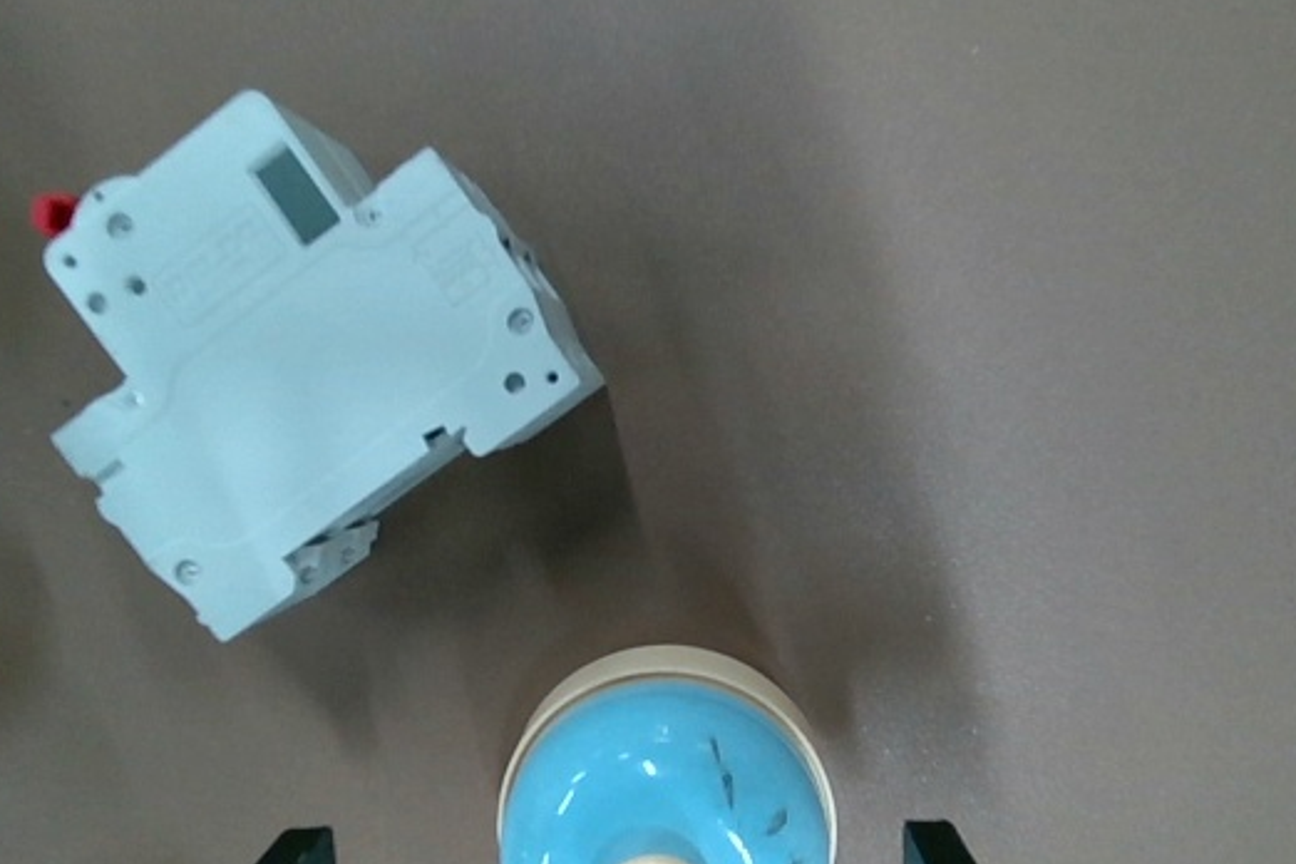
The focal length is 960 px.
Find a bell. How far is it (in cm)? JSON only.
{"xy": [666, 860], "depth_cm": 15.1}
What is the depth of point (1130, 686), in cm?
18.4
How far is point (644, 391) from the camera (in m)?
0.181
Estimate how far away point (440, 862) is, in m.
0.193
